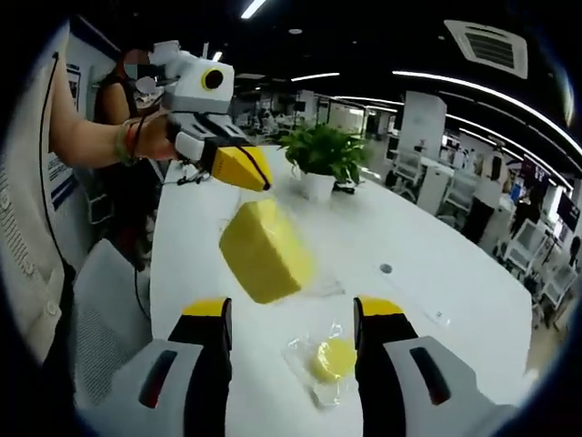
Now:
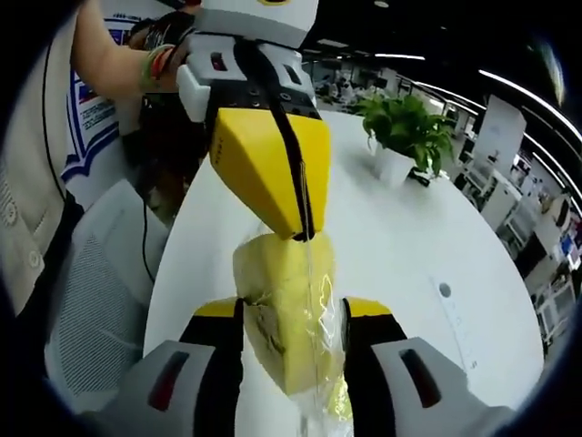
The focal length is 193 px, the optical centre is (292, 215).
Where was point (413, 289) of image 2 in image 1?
[358, 275]
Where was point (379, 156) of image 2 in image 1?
[304, 180]
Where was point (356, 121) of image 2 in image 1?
[281, 154]
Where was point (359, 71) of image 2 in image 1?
[278, 98]
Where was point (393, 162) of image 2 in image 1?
[317, 182]
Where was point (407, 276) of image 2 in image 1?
[350, 266]
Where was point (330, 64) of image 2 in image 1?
[249, 97]
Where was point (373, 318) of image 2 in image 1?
on the gripper
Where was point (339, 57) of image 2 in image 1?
[257, 88]
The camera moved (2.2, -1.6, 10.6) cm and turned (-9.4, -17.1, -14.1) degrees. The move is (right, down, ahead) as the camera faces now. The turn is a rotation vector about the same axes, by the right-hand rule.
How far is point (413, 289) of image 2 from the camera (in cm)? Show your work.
Match in image 1: (358, 275)
Lens distortion: too large to triangulate
Depth ≈ 31.6 cm
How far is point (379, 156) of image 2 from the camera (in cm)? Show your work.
Match in image 1: (304, 180)
Lens distortion: too large to triangulate
Depth ≈ 59.7 cm
